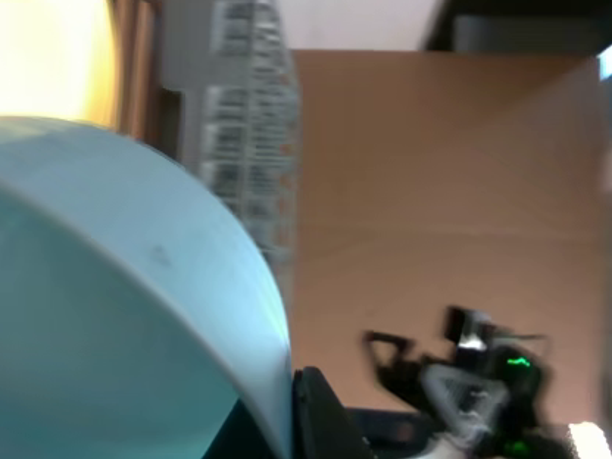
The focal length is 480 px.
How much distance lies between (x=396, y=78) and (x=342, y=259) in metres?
0.43

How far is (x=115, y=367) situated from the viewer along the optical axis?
12.9cm

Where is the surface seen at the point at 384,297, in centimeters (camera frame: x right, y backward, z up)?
(17.5, -108.7, -15.4)

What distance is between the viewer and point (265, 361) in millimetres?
72

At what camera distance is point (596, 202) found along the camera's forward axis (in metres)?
1.08

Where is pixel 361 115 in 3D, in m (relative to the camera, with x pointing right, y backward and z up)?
(0.125, -1.100, 0.262)

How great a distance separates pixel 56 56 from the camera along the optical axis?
30.6 cm

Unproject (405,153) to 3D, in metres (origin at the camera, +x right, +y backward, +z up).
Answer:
(0.224, -1.093, 0.172)

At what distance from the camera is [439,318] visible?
1.08 m

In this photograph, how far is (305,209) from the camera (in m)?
1.10

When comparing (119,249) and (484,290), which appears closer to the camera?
(119,249)

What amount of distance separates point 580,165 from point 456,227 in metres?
0.31

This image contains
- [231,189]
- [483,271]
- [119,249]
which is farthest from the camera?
[483,271]

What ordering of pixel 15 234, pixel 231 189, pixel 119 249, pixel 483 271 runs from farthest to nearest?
1. pixel 483 271
2. pixel 231 189
3. pixel 15 234
4. pixel 119 249

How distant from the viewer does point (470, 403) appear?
0.48m

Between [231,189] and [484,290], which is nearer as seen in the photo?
[231,189]

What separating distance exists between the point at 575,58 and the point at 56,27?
1125 millimetres

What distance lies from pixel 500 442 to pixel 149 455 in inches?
20.13

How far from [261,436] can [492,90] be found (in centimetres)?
116.2

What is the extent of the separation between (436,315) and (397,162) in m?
0.35

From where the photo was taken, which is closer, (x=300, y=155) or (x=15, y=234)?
(x=15, y=234)

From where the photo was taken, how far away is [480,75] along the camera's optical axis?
1092 millimetres

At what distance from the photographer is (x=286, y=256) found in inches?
39.02
